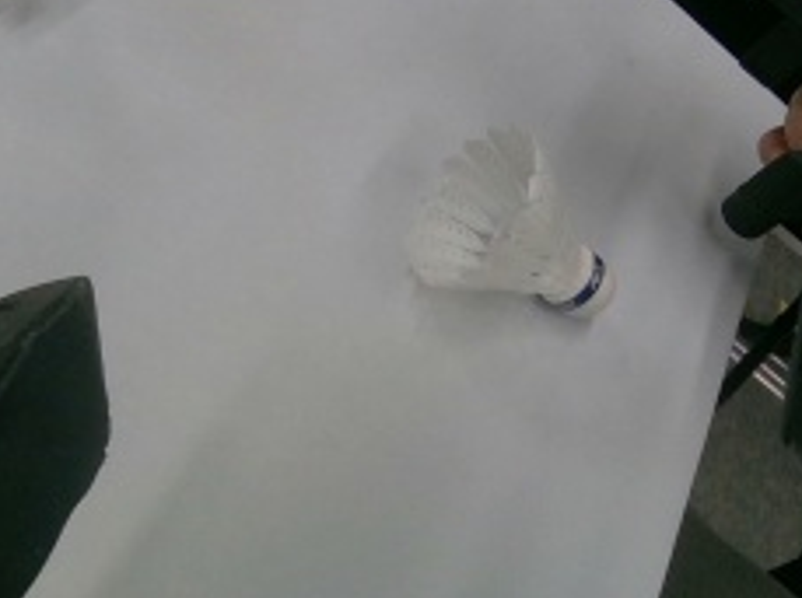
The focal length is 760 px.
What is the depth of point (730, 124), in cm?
42.2
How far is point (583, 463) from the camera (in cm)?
27.5
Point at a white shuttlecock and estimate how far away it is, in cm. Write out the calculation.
Pixel: (474, 229)
Edge pixels: (431, 285), (562, 211)
Span in the image = √((562 − 431)² + (285 − 211)²) = 150 px
Physical span ≈ 5.5 cm
Distance from the camera = focal length × physical span ÷ span in the image = 760 × 5.5 ÷ 150 = 27.9 cm
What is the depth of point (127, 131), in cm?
25.5
